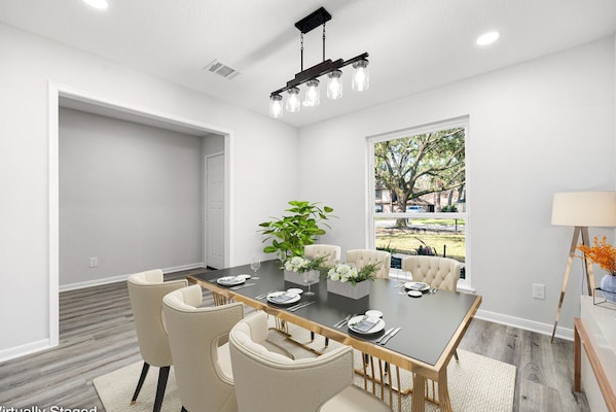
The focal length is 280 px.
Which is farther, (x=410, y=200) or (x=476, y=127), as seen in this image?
(x=410, y=200)

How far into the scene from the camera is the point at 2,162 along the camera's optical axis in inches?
91.9

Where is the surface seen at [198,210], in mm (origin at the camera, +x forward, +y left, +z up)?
(5947, 2333, -105)

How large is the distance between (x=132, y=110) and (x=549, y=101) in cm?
432

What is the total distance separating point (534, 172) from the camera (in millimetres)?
2787

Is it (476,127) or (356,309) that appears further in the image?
(476,127)

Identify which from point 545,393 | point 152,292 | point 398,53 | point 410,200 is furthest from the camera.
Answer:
point 410,200

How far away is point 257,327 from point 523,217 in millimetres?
3004

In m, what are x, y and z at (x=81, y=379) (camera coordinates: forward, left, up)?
(2.05, 1.68, -1.29)

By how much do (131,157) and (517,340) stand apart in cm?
607

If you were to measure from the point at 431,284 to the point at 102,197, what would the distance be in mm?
5141

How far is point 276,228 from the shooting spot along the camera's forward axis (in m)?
4.24

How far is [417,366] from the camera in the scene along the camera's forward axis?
3.37ft

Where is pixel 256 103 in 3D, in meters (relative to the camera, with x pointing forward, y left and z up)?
(3.99, 0.73, 1.46)

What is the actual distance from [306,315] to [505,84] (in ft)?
10.4

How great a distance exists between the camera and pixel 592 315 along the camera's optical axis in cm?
156

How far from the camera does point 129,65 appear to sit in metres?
3.00

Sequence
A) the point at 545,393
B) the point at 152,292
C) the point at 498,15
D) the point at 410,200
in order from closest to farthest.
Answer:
the point at 152,292
the point at 545,393
the point at 498,15
the point at 410,200

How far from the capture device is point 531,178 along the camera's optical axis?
110 inches

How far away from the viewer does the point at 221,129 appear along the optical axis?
12.8ft

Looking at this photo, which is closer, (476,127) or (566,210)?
(566,210)

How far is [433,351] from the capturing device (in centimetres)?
110

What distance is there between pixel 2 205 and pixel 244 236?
8.10 feet
